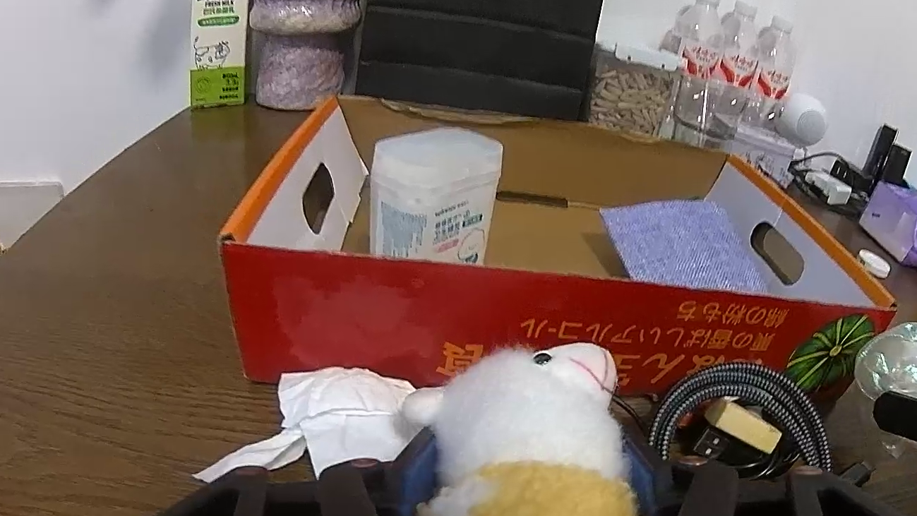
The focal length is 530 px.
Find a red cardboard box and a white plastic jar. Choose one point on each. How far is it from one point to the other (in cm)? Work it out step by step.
Red cardboard box: at (464, 317), depth ≈ 19.7 cm
White plastic jar: at (433, 197), depth ≈ 23.7 cm
Offset in the image plane ≈ 5.8 cm
Depth offset = 23.7 - 19.7 = 4.0 cm
Total distance = √(offset in the image plane² + depth offset²) = √(5.8² + 4.0²) = 7.0 cm
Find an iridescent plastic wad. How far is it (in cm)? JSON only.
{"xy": [909, 363], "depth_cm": 20.8}
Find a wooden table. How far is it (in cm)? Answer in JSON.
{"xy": [97, 345], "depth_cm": 20.1}
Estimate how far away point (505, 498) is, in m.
0.103
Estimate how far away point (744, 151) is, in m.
0.602
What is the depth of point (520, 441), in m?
0.120
